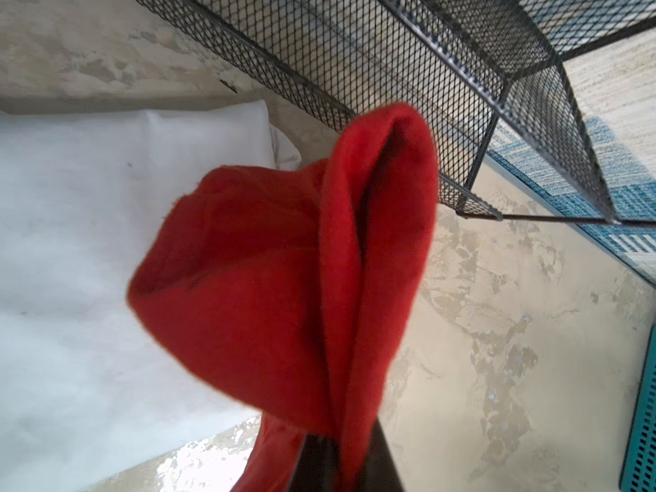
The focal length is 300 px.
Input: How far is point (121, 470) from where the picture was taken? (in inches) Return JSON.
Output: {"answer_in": 9}
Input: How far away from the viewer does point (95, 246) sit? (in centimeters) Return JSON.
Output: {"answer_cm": 20}
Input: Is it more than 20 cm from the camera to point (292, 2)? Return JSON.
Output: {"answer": true}
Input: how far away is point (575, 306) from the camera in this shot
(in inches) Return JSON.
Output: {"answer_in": 17}
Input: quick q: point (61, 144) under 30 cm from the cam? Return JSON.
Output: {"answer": true}
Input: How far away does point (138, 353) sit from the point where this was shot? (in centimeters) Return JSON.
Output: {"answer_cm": 21}
